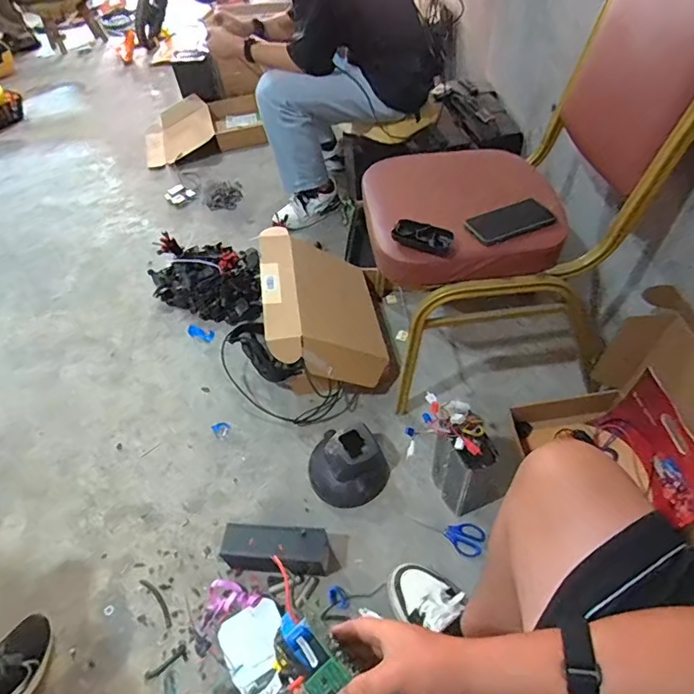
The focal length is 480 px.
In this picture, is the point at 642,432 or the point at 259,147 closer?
the point at 642,432

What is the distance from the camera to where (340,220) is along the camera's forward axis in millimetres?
1812

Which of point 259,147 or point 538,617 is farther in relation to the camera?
point 259,147

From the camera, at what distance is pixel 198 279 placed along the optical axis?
1477mm

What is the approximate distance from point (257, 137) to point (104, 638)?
6.529 ft

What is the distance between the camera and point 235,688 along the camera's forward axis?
84.7cm

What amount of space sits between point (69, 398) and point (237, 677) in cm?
85.5

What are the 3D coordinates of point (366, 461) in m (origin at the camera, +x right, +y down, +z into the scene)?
(0.043, 0.254, 1.067)

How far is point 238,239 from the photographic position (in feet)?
5.799

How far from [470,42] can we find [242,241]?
51.70 inches

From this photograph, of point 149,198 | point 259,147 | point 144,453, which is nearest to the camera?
point 144,453

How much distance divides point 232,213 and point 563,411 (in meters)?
1.387

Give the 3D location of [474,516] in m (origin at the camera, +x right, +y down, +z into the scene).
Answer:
(0.271, 0.361, 1.025)

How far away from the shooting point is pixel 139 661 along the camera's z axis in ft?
2.944

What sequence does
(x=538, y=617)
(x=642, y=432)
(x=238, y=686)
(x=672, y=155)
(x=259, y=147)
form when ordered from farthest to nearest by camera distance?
(x=259, y=147) → (x=642, y=432) → (x=238, y=686) → (x=672, y=155) → (x=538, y=617)

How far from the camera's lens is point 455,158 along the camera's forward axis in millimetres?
1193

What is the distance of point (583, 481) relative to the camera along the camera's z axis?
50.8cm

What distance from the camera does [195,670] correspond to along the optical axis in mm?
879

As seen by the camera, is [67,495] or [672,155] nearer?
[672,155]

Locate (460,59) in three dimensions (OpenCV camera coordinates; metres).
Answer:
(0.522, -1.323, 2.217)

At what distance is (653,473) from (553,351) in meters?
0.399

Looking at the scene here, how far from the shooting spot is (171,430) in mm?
1220

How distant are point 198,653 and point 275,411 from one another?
55.2 centimetres
